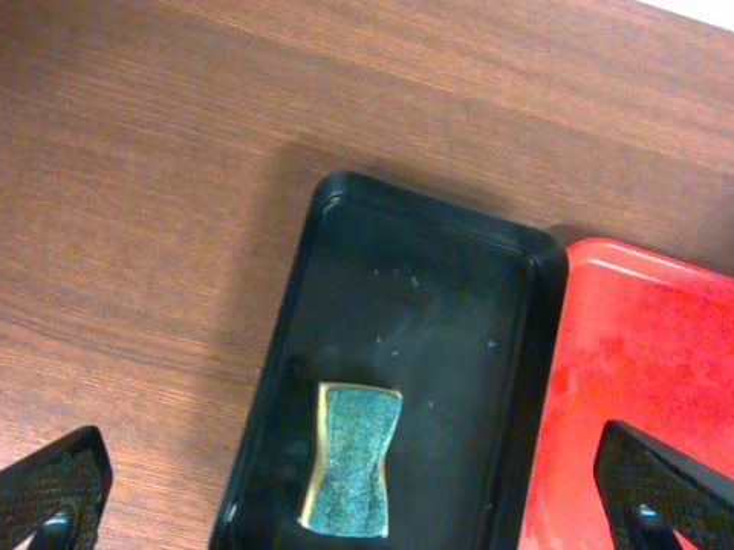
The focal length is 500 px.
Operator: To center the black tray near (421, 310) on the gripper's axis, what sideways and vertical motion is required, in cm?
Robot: 5 cm to the right; 11 cm down
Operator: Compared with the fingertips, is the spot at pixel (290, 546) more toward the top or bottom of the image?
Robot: bottom
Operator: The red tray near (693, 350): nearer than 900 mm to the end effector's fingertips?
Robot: yes
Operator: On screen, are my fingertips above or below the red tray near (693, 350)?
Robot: below
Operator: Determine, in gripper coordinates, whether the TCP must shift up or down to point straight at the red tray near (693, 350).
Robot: down
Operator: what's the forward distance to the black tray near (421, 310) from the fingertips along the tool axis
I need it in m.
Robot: 0.25 m
